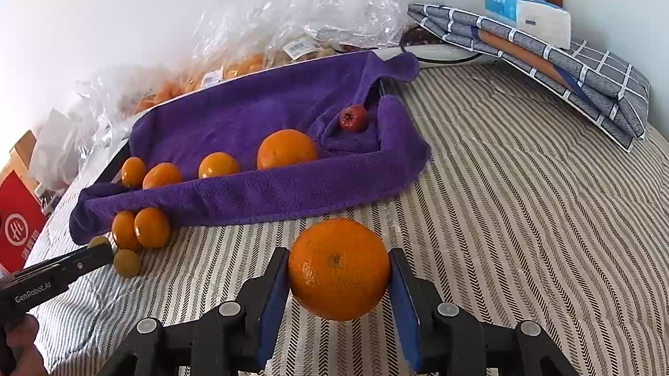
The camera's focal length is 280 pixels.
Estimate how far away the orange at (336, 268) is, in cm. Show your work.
True size: about 4.0 cm
Opposite edges: (292, 246), (384, 292)
Size in pixels = sqrt((384 - 292)^2 + (292 - 246)^2) = 103 px
Distance from the camera = focal length * true size / size in pixels = 280 * 4.0 / 103 = 10.9 cm
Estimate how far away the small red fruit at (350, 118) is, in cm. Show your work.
True size: about 2.5 cm
Opposite edges: (339, 118), (369, 118)
Size in pixels = 369 - 339 = 30 px
Distance from the camera = focal length * true size / size in pixels = 280 * 2.5 / 30 = 23.3 cm
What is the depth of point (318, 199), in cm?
17.7
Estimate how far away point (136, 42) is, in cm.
43.2
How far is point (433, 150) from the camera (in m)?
0.21
